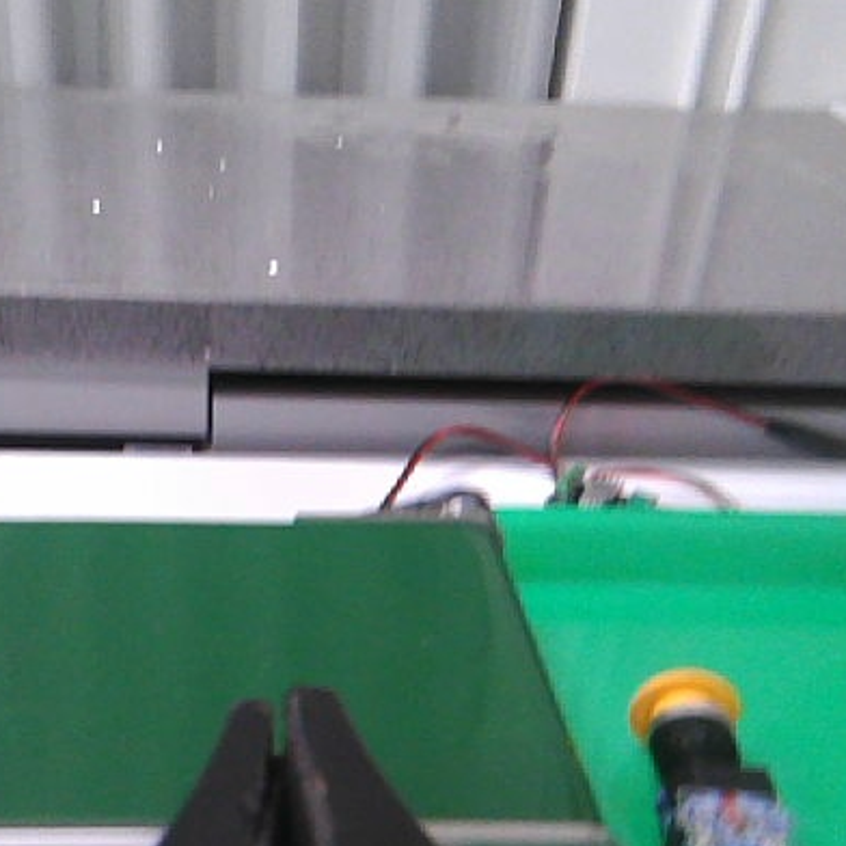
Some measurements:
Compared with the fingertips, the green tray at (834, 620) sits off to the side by 24.2 cm right.
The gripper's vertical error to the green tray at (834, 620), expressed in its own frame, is 15.0 cm down.
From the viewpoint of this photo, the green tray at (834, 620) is 47.4 cm away.
